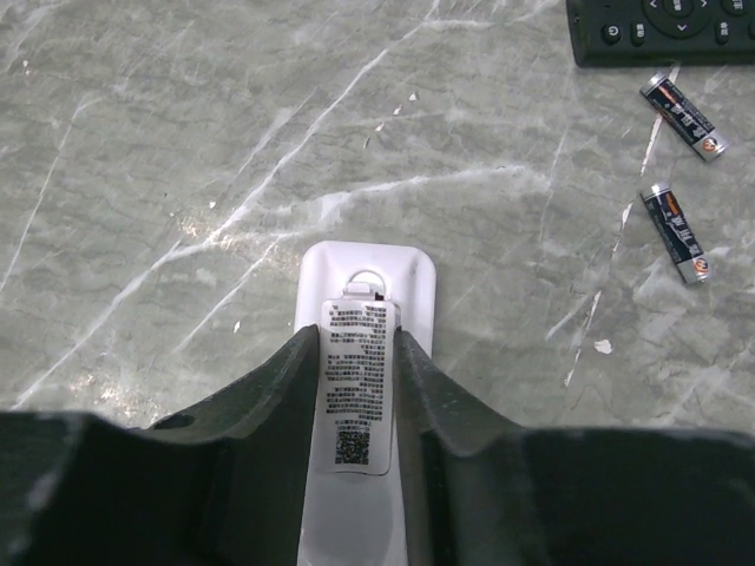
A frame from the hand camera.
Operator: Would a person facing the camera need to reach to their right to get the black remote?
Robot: no
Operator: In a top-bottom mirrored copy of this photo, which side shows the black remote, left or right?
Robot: right
